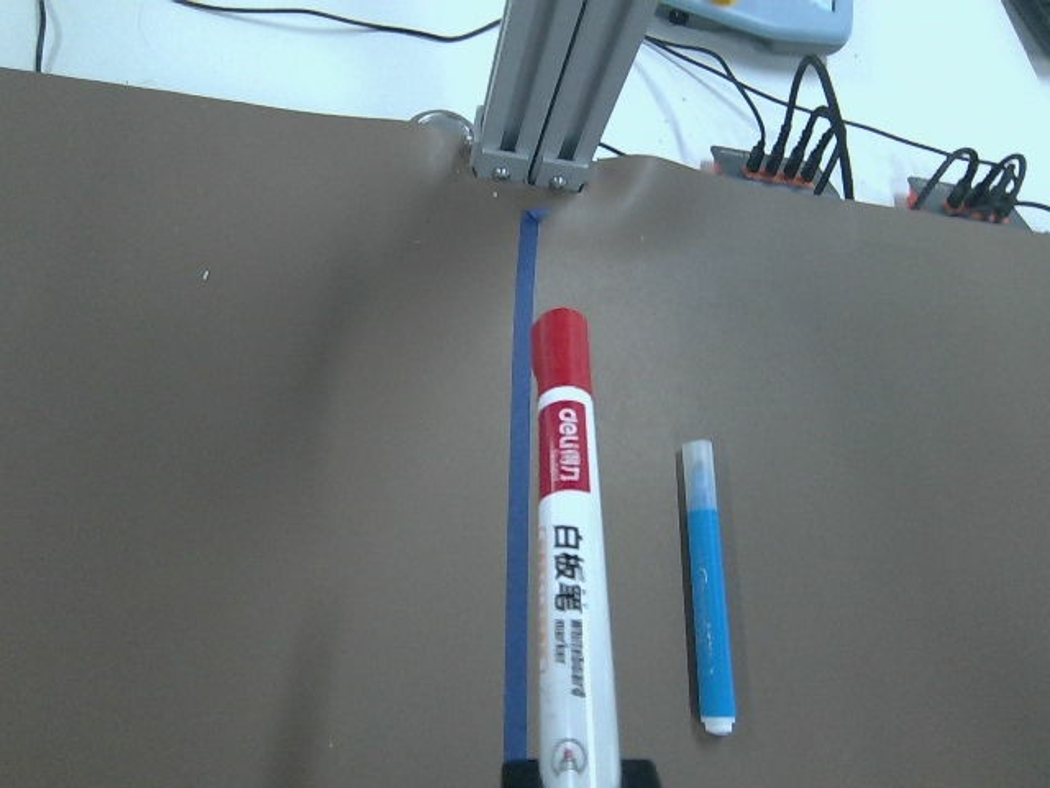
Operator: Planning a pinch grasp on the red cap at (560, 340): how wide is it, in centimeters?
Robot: The real-world width of the red cap at (560, 340) is close to 1.6 centimeters.
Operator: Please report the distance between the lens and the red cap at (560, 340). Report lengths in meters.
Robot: The camera sees the red cap at (560, 340) at a depth of 0.212 meters.
